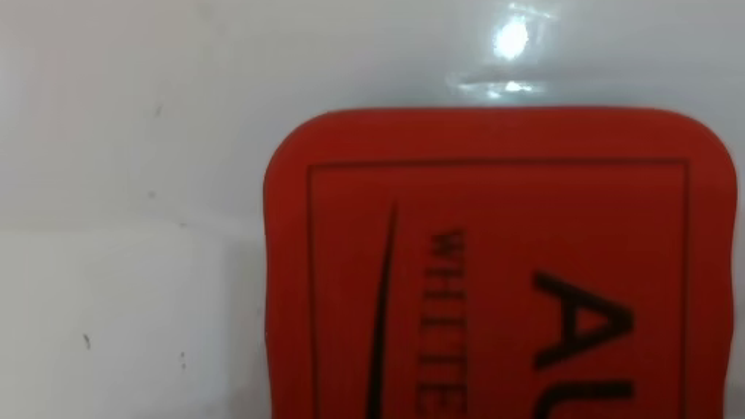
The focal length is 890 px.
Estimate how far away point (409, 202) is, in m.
0.100
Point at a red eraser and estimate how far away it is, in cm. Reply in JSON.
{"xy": [497, 378], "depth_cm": 10.2}
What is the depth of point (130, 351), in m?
0.128
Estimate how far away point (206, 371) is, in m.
0.129
